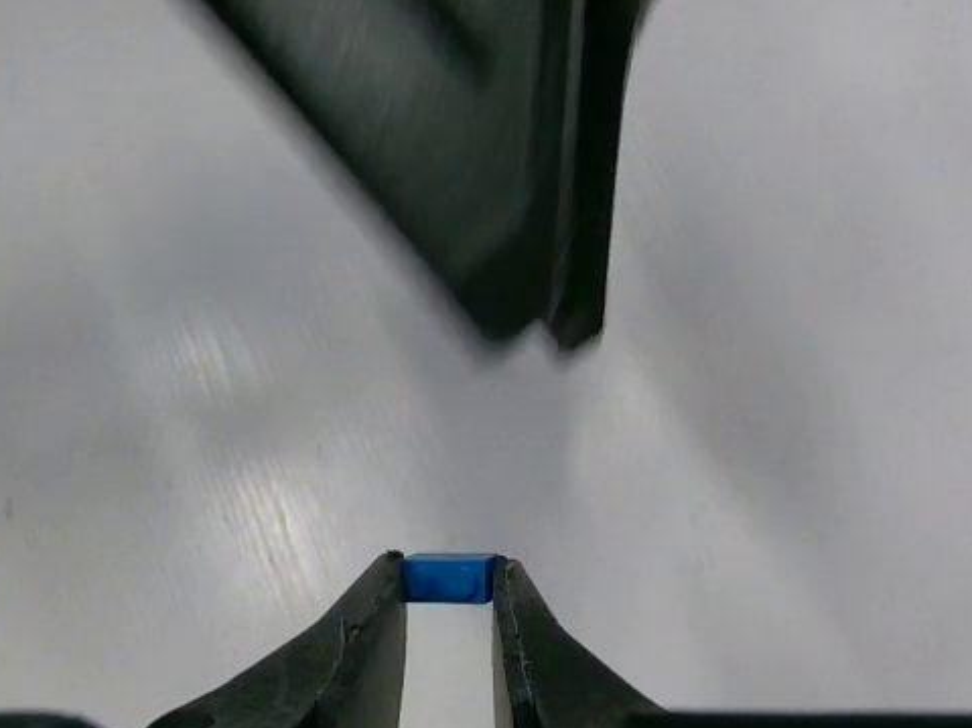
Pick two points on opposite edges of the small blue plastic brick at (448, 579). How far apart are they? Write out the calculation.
True size ≈ 1.5 cm
Opposite edges: (402, 579), (492, 579)
Size in the image = 492 − 402 = 90 px
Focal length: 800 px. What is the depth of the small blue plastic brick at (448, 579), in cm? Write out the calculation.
Distance = focal length × true size ÷ size in the image = 800 × 1.5 ÷ 90 = 13.3 cm
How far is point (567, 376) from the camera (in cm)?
37.7
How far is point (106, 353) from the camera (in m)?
0.40
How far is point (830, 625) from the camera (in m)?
0.35
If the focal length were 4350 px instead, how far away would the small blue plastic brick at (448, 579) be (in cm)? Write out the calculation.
Distance = focal length × true size ÷ size in the image = 4350 × 1.5 ÷ 90 = 72.5 cm
